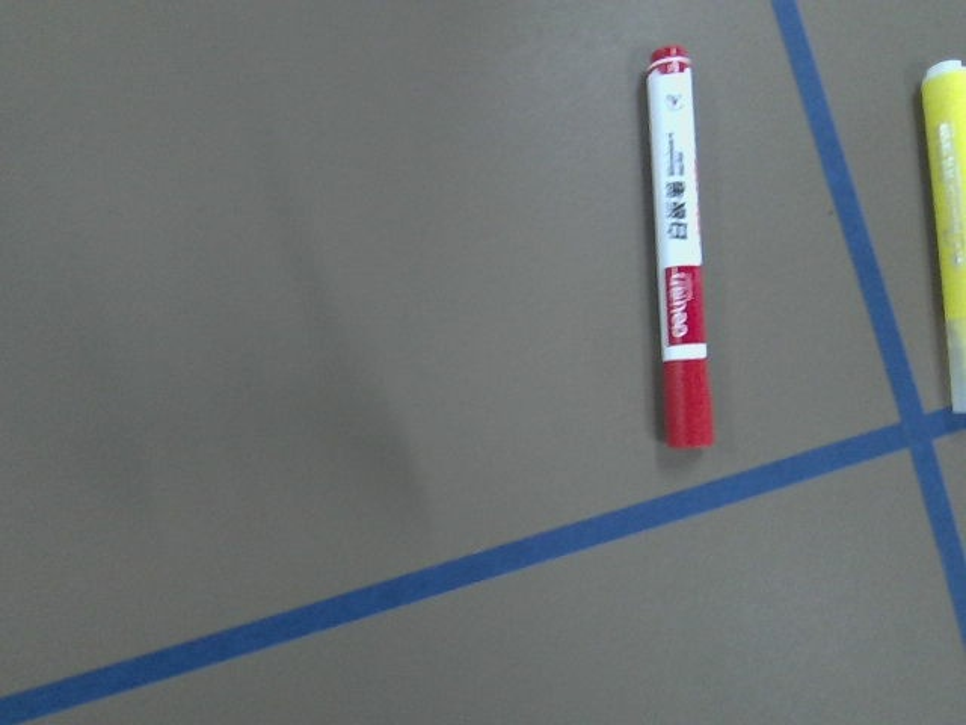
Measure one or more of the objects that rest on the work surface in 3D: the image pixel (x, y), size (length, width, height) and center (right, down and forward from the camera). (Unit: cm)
1. red and white marker: [673, 154]; [13.8, 1.6, 1.8]; [6.8, -4.1, 24.8] cm

